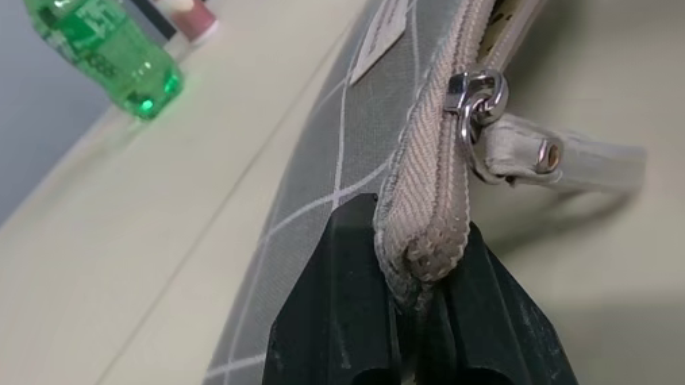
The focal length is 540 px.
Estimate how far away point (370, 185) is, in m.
0.113
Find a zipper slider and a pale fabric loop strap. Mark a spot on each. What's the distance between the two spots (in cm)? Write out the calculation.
Zipper slider: at (478, 95), depth: about 8.4 cm
Pale fabric loop strap: at (587, 164), depth: about 10.1 cm
Difference in the image plane: about 2.7 cm
Depth difference = 10.1 - 8.4 = 1.7 cm
Total distance = sqrt(difference in the image plane^2 + depth difference^2) = sqrt(2.7^2 + 1.7^2) = 3.2 cm
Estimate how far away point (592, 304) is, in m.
0.107
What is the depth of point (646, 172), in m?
0.120
